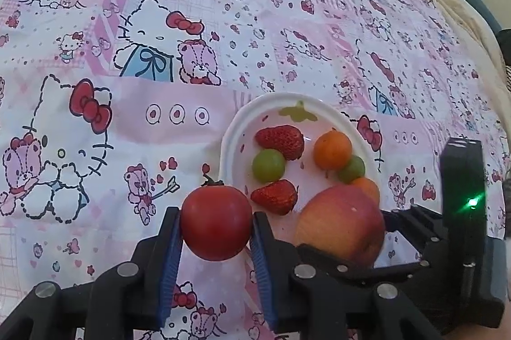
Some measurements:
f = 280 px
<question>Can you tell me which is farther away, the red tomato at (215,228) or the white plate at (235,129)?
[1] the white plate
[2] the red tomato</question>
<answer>[1] the white plate</answer>
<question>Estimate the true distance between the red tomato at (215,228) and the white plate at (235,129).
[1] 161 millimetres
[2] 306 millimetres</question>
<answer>[1] 161 millimetres</answer>
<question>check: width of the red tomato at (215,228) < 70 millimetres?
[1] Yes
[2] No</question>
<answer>[1] Yes</answer>
